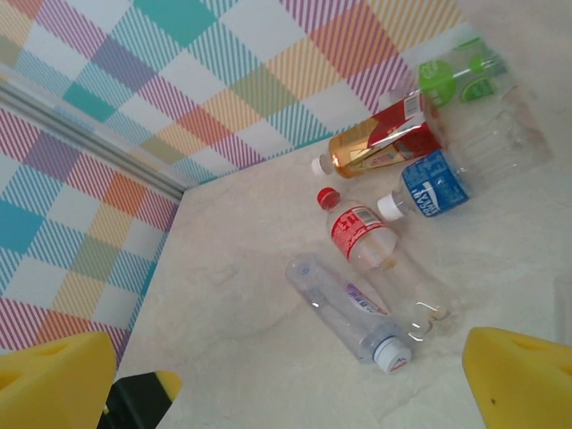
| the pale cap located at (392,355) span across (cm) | 3.1 |
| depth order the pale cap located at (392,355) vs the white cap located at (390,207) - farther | white cap |
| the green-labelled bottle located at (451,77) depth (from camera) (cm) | 41.1 |
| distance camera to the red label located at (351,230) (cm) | 39.9 |
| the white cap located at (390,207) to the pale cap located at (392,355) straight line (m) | 0.159 |
